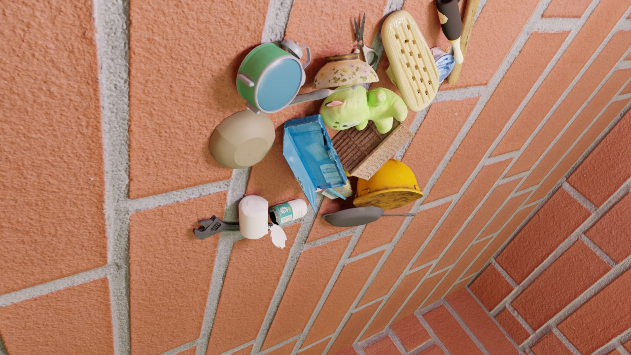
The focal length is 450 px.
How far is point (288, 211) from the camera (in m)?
1.245
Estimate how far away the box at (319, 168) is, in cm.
107.3
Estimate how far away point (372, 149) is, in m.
1.129
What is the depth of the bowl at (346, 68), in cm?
94.9
